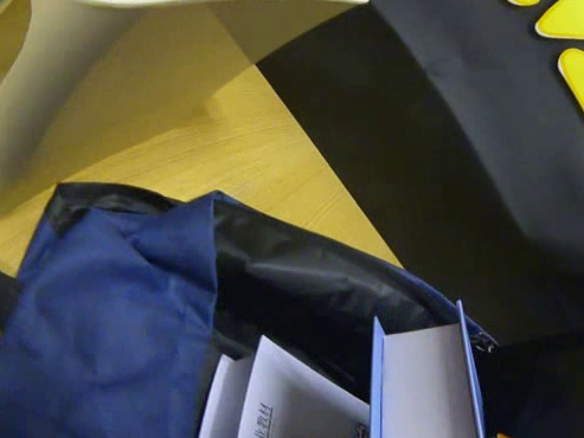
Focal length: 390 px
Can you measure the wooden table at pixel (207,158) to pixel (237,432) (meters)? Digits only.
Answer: 0.243
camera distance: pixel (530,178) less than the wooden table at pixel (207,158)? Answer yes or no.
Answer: no
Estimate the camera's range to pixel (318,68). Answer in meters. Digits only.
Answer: 0.444
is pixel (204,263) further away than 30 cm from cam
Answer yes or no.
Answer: no
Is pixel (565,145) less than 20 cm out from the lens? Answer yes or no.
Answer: no
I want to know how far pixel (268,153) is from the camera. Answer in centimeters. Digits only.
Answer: 38.9
